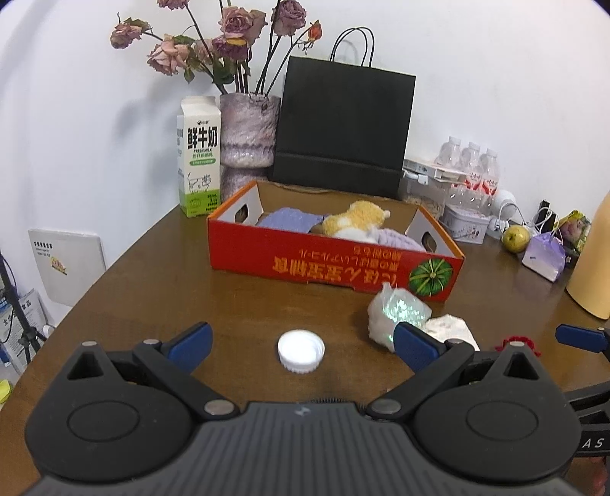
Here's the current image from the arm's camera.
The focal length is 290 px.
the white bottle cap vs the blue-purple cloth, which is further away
blue-purple cloth
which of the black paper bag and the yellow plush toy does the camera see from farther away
black paper bag
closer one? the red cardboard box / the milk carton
red cardboard box
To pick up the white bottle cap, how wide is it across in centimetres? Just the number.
4.0
